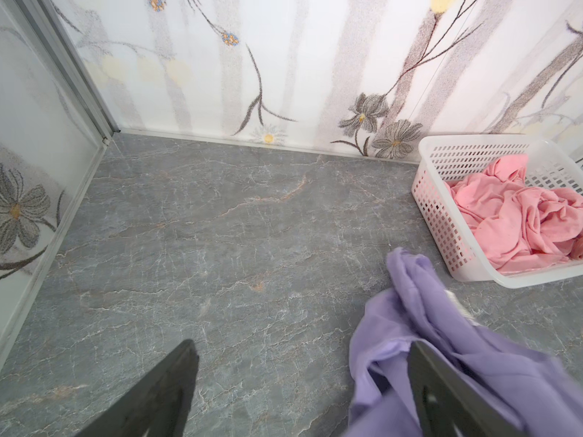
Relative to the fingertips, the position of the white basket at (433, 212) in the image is higher.
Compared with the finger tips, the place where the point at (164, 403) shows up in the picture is lower.
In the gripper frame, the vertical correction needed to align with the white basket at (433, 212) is 10.9 cm down.
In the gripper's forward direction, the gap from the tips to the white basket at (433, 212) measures 34.3 cm.
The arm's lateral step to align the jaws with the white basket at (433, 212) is 24.6 cm to the right.
